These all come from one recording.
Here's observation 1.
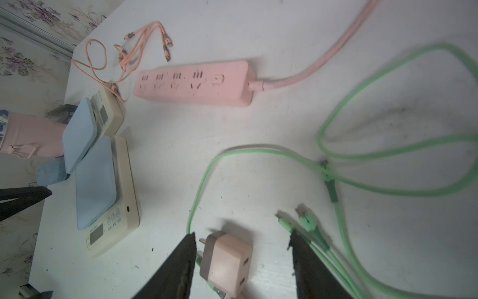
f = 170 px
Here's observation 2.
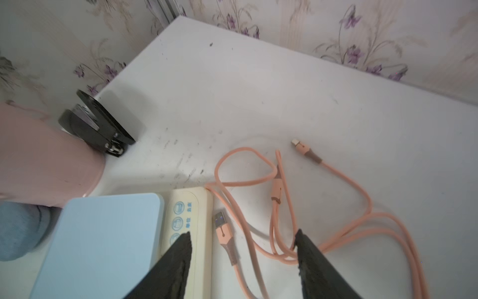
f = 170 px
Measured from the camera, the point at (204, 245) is 160 mm away.
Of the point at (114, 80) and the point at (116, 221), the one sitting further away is the point at (114, 80).
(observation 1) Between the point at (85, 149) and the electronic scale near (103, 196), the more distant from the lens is the point at (85, 149).
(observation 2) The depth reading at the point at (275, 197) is 179 mm.
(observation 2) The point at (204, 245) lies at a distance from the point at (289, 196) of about 98 mm.
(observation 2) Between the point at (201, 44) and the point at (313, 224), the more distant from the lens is the point at (201, 44).
